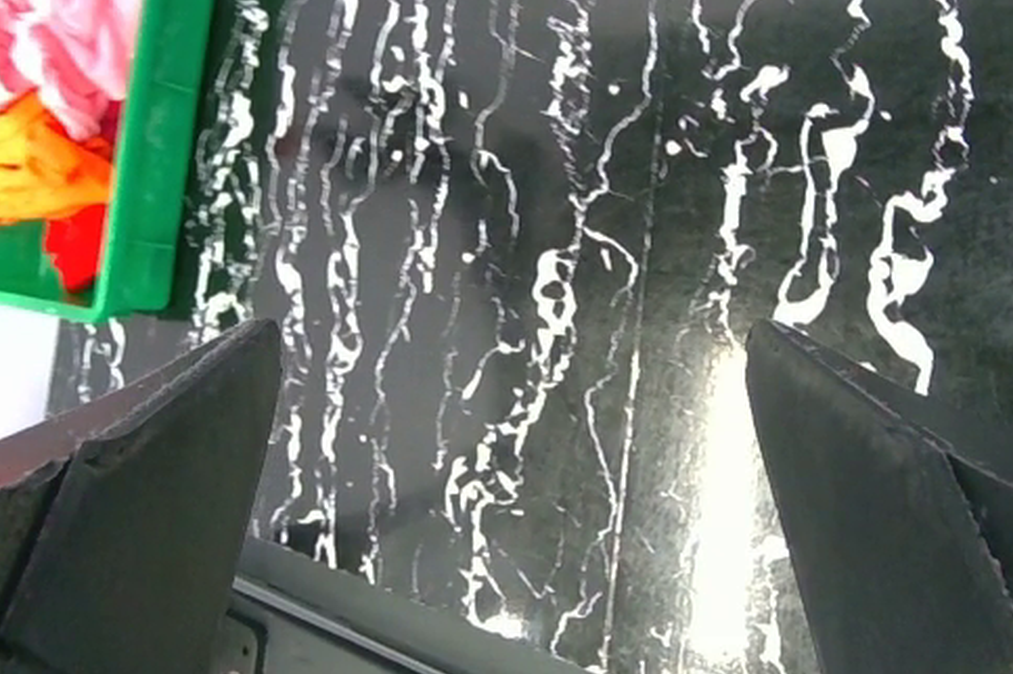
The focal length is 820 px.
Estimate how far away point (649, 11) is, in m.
0.42
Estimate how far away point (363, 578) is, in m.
0.49
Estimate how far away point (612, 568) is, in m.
0.39
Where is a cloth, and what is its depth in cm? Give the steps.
Position in the image: (19, 168)
Endpoints: (22, 98), (40, 218)
Apparent size = √((40 − 22)² + (218 − 98)²) = 121 px
Real size ≈ 9.5 cm
Depth = focal length × real size / apparent size = 820 × 9.5 / 121 = 64.4 cm
